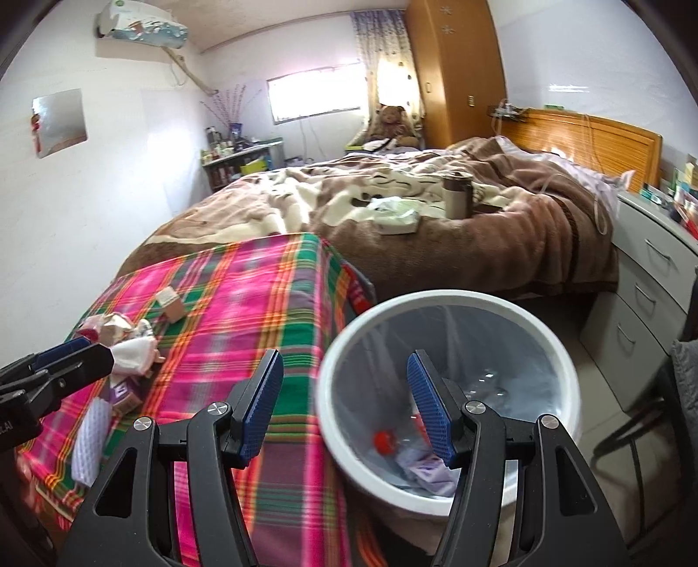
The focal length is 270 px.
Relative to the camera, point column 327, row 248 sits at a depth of 21.2in.
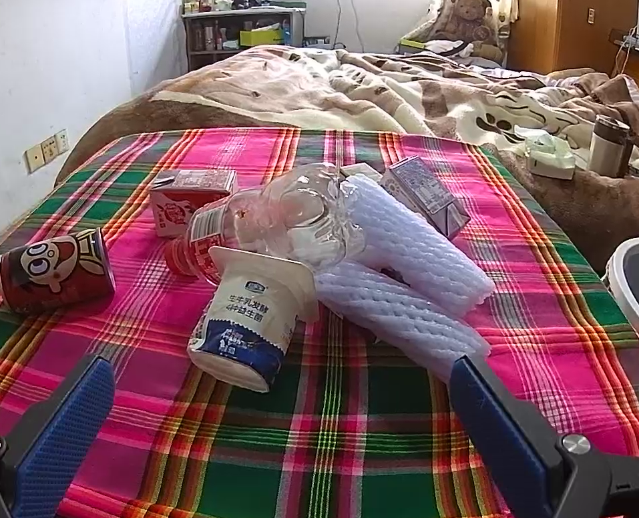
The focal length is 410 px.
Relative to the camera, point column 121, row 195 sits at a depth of 16.1in.
